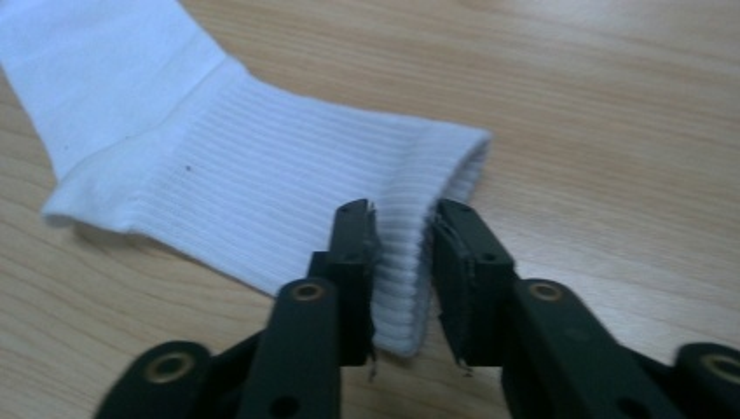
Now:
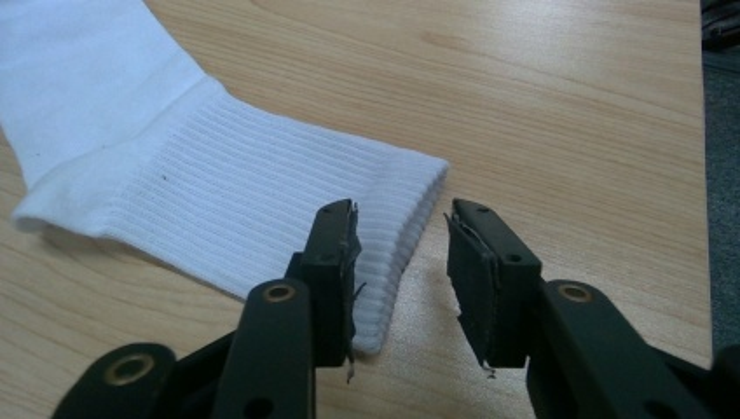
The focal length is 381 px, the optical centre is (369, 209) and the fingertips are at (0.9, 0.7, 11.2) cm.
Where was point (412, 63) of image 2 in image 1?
[449, 31]
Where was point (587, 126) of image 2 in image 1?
[655, 95]
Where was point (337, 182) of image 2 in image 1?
[366, 167]
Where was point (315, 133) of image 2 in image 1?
[342, 114]
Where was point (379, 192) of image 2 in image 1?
[408, 174]
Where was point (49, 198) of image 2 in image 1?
[75, 194]
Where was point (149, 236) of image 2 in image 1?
[175, 231]
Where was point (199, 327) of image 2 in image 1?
[229, 323]
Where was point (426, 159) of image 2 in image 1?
[460, 131]
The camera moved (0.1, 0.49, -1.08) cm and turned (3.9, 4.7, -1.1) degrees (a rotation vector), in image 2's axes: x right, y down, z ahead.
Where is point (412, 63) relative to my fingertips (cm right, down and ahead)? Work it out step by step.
Match in image 1: (449, 31)
Lens distortion: small
Without the rotation = (449, 31) rotated by (-3.9, -4.7, 1.1) degrees = (418, 65)
Shift in x = 418 - 412 = 6 px, too small to triangulate
Estimated depth ≈ 16.8 cm
Right of the camera = (x - centre x) × depth / focal length = (412 - 369) × 16.8 / 381 = 1.9 cm
Down from the camera = (y - centre y) × depth / focal length = (63 - 209) × 16.8 / 381 = -6.4 cm
Offset = (right, down, depth) - fingertips = (1.9, -6.4, 16.8) - (0.9, 0.7, 11.2) = (1.0, -7.1, 5.6) cm
Is that point where the fingertips would close? no
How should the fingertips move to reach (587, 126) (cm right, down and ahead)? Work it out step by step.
Match in image 1: (655, 95)
Lens distortion: small
Without the rotation = (655, 95) rotated by (-3.9, -4.7, 1.1) degrees = (606, 133)
Shift in x = 606 - 587 = 19 px
Pixels from centre = 606 - 369 = 237 px
Depth = (focal length × move right - pixels from centre × move ahead) / shift = (381 × 0.1 - 237 × (-1.08)) / 19 = (38.1 - (-255.96)) / 19 = 294.06 / 19 = 15.5 cm
Right of the camera = (x - centre x) × depth / focal length = (587 - 369) × 15.5 / 381 = 8.9 cm
Down from the camera = (y - centre y) × depth / focal length = (126 - 209) × 15.5 / 381 = -3.4 cm
Offset = (right, down, depth) - fingertips = (8.9, -3.4, 15.5) - (0.9, 0.7, 11.2) = (8.0, -4.1, 4.3) cm
Is that point where the fingertips would close? no
